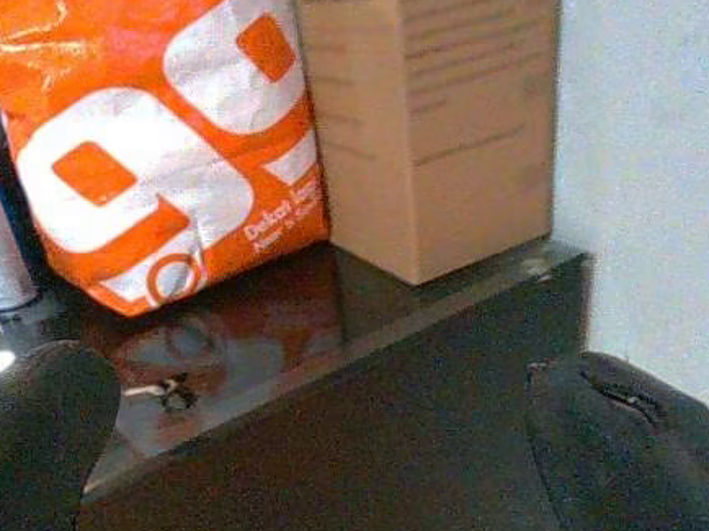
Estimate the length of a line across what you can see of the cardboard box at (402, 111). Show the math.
Real size ≈ 20.9 cm
Opposite edges: (316, 111), (554, 111)
Size in the image = 554 − 316 = 238 px
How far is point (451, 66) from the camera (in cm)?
51.6
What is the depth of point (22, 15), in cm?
51.4
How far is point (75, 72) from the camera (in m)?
0.528
